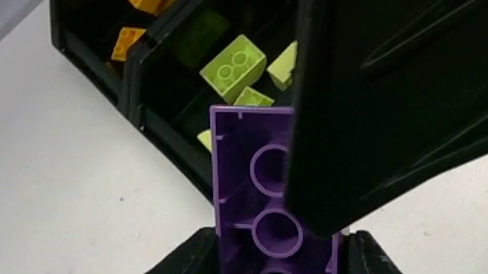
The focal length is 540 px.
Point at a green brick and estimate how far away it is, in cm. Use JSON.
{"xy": [238, 65], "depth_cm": 43.4}
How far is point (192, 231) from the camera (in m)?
0.43
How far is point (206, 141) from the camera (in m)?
0.41
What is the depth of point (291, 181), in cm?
9.9
